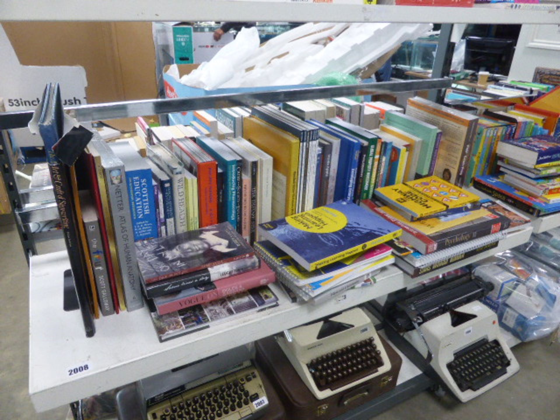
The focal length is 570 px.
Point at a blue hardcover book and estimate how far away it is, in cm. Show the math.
Position in the image: (328, 233)
Edge pixels: (262, 238), (397, 227)
Apparent size = √((397 − 262)² + (238 − 227)²) = 135 px
Real size ≈ 26.0 cm
Depth = focal length × real size / apparent size = 570 × 26.0 / 135 = 109.8 cm
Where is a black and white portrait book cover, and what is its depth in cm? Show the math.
Position in the image: (190, 252)
Edge pixels: (139, 262), (245, 241)
Apparent size = √((245 − 139)² + (262 − 241)²) = 108 px
Real size ≈ 19.2 cm
Depth = focal length × real size / apparent size = 570 × 19.2 / 108 = 101.3 cm
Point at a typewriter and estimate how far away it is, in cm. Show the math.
Position in the image: (456, 335)
Edge pixels: (416, 289), (498, 383)
Apparent size = √((498 − 416)² + (383 − 289)²) = 125 px
Real size ≈ 32.1 cm
Depth = focal length × real size / apparent size = 570 × 32.1 / 125 = 146.4 cm
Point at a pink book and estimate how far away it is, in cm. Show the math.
Position in the image: (215, 290)
Edge pixels: (155, 307), (273, 272)
Apparent size = √((273 − 155)² + (307 − 272)²) = 123 px
Real size ≈ 20.9 cm
Depth = focal length × real size / apparent size = 570 × 20.9 / 123 = 96.9 cm
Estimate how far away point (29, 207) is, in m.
1.11
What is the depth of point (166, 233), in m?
1.08
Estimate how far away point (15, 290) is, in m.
2.01
